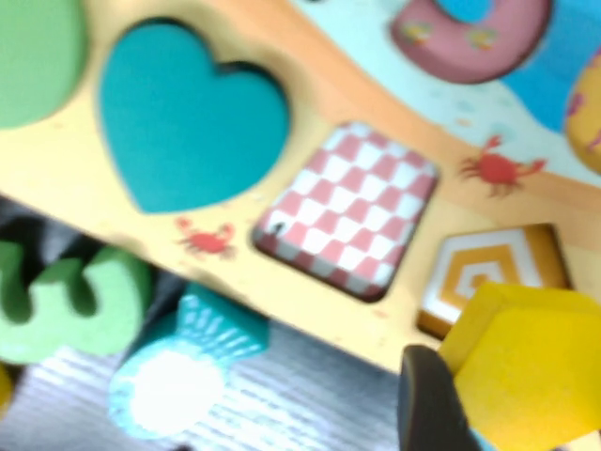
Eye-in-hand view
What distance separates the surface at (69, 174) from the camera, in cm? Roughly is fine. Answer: It's 12 cm away.
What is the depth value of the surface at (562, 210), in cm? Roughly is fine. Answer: 12 cm, roughly.
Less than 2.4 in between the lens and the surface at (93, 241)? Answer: no
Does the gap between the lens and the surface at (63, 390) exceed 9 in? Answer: no
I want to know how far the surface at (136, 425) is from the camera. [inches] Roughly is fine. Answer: Somewhere near 5 in.
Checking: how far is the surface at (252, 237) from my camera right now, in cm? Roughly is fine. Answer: It's 13 cm away.
